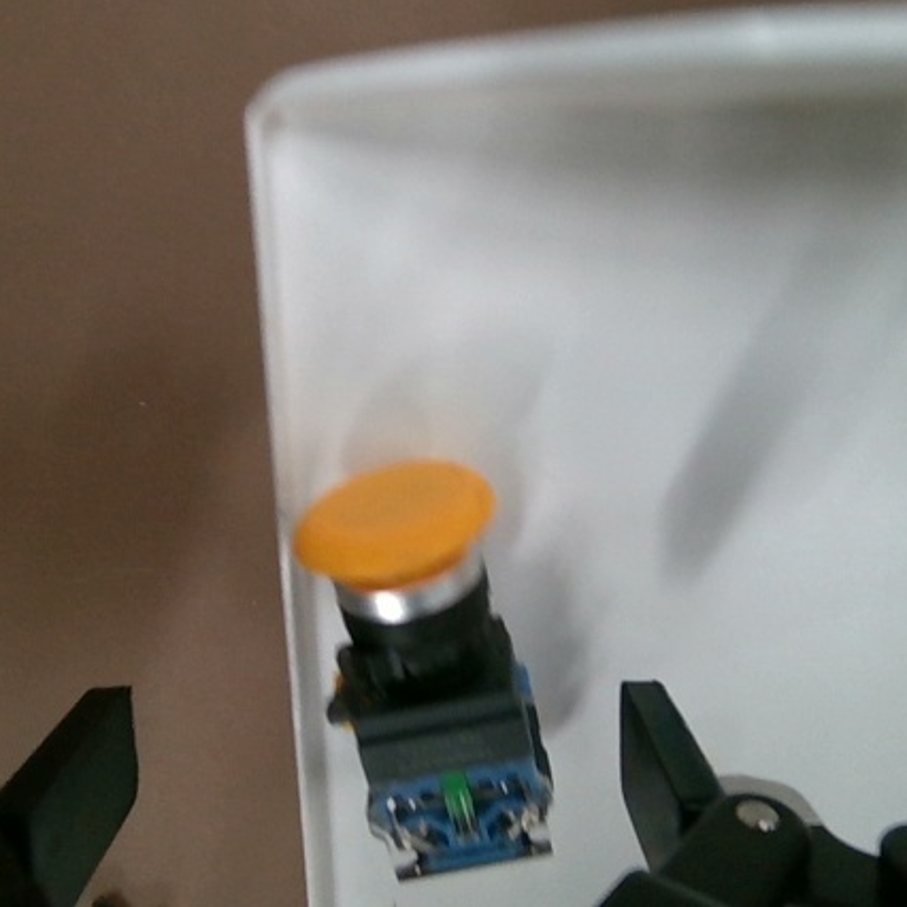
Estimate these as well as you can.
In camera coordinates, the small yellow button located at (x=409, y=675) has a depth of 0.251 meters.
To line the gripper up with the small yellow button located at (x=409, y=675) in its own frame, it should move 0.005 meters right and 0.035 meters down.
